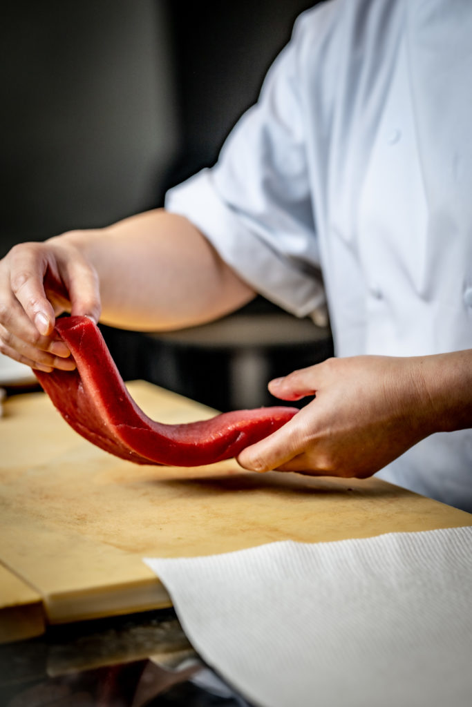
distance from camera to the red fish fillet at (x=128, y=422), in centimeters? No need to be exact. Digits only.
95
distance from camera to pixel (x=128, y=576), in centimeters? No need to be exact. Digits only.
79
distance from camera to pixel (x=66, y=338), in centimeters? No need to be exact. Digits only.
94
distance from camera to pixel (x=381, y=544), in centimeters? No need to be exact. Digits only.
84
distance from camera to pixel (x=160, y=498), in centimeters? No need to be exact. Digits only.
96
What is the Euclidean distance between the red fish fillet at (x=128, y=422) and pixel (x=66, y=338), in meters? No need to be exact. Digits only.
0.09
